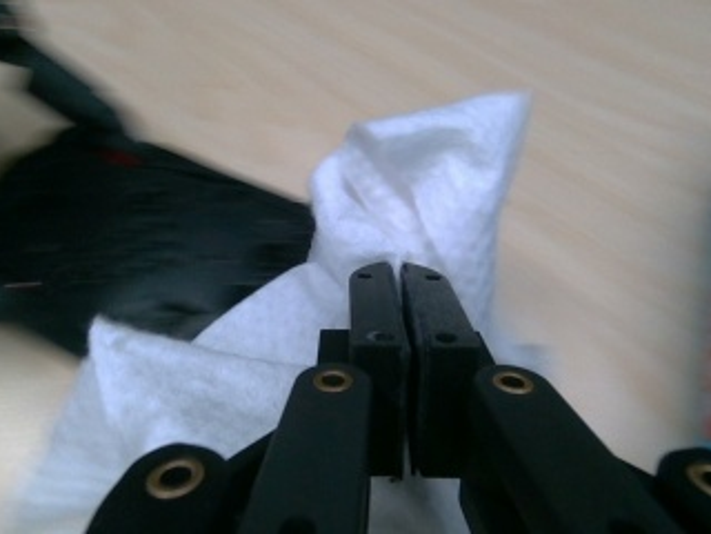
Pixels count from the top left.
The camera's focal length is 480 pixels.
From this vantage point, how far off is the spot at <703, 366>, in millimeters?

Roughly 151 millimeters.

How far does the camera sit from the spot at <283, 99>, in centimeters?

Roughly 22.2 centimeters.

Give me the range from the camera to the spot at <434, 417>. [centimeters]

Roughly 7.3 centimeters.

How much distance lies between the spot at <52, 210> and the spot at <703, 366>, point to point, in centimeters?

Roughly 20.9 centimeters.

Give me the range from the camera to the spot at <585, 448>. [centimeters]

Roughly 5.4 centimeters.

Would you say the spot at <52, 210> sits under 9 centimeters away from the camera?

Nope.

